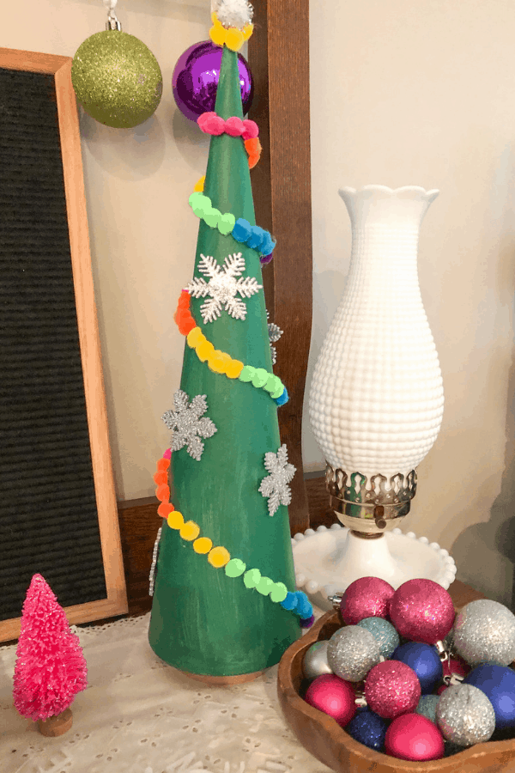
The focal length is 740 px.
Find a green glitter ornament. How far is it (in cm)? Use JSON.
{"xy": [117, 79], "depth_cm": 56.8}
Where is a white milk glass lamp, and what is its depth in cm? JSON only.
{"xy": [375, 405], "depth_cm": 56.8}
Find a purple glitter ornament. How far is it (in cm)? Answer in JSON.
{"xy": [205, 80], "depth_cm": 60.0}
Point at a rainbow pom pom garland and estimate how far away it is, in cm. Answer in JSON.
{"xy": [224, 555], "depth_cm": 51.2}
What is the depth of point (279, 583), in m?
0.529
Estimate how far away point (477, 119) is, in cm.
81.4
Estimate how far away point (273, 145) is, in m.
0.650
